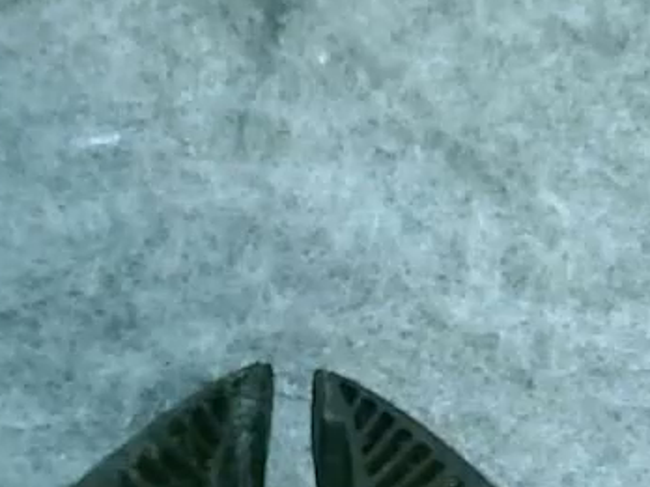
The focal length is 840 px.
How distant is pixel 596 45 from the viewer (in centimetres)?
14.2

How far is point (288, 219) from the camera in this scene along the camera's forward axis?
134 mm

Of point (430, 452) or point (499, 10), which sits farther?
point (499, 10)

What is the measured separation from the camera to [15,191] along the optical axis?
13.2cm

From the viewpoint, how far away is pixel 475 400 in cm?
13.4

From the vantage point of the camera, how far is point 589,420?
0.443ft

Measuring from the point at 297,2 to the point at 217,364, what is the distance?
0.199 ft

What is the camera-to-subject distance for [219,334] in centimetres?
13.2

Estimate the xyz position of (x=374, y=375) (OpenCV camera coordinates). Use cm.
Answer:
(0.8, 2.1, 13.3)

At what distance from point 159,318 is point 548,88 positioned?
0.074m

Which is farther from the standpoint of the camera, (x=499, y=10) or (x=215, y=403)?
(x=499, y=10)

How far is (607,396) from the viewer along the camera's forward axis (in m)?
0.136

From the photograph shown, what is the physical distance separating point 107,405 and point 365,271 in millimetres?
45

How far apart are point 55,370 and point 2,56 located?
0.050 metres

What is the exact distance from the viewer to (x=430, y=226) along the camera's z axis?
0.136 metres

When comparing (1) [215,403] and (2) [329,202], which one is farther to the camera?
(2) [329,202]

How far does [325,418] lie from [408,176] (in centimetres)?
4.5

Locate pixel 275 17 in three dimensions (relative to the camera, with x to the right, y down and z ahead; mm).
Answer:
(-8, -37, 139)

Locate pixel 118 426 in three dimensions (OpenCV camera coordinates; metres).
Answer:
(-0.031, 0.028, 0.129)

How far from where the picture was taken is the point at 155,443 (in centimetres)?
10.4

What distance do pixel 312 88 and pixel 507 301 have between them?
4.7 cm
